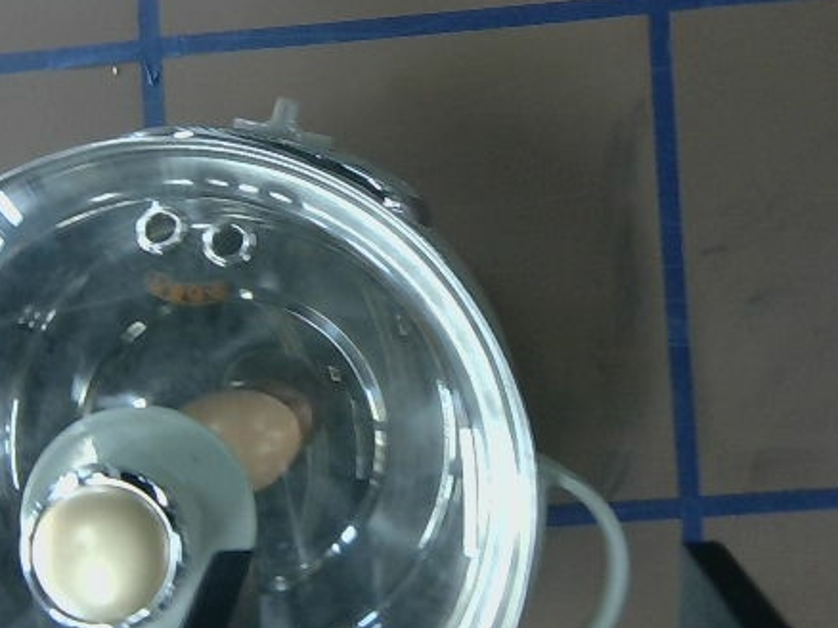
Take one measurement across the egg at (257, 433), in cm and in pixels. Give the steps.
Physical size ≈ 4.2 cm
Endpoints: (219, 390), (288, 467)
Size in the image = √((288 − 219)² + (467 − 390)²) = 103 px
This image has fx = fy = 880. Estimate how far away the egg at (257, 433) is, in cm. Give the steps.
Distance = focal length × physical size ÷ size in the image = 880 × 4.2 ÷ 103 = 35.9 cm
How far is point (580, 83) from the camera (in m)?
0.414
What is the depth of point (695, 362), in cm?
41.1
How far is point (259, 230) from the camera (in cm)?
34.0
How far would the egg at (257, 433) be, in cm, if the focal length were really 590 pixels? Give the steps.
Distance = focal length × physical size ÷ size in the image = 590 × 4.2 ÷ 103 = 24.1 cm
